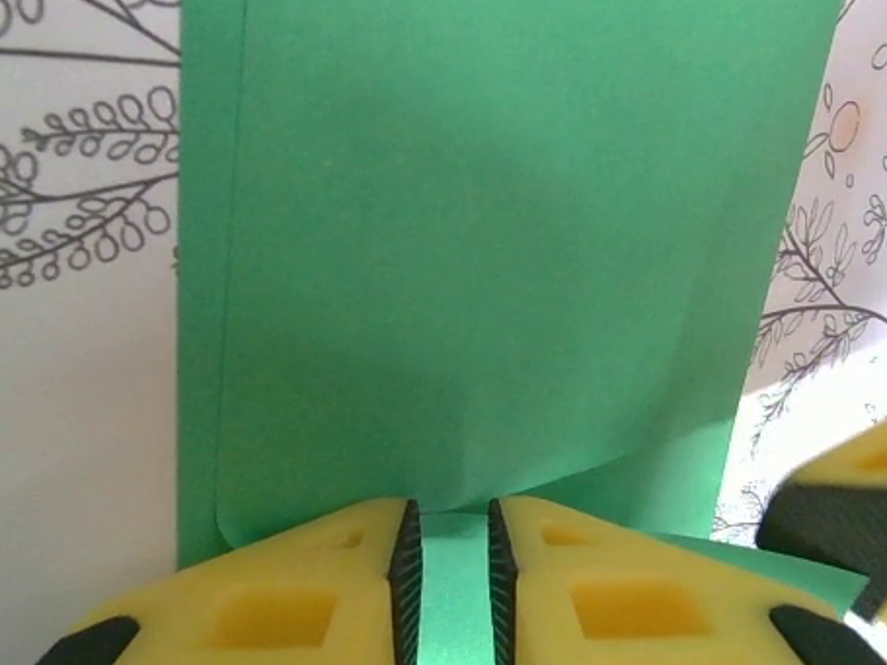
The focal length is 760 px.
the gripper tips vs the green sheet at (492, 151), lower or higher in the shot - lower
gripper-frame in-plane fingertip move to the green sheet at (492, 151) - 4 mm right and 45 mm up
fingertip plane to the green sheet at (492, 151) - 1 centimeter
